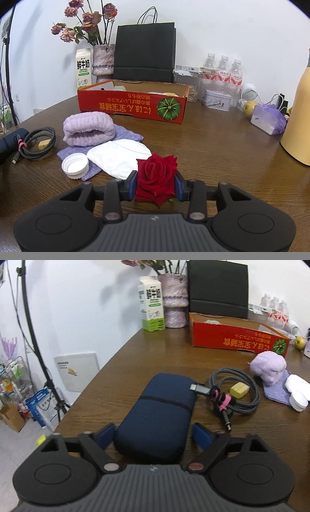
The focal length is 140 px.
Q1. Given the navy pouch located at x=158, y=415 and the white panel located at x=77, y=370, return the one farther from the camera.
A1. The white panel

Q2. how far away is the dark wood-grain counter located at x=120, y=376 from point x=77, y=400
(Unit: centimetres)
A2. 9.6 centimeters

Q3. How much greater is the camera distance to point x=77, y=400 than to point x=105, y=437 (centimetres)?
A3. 11.2 centimeters

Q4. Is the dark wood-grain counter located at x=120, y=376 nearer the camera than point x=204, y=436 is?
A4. No

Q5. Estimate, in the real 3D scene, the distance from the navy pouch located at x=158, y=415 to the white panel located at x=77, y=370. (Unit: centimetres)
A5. 99.1 centimeters

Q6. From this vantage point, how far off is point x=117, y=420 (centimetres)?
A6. 18.8 centimeters

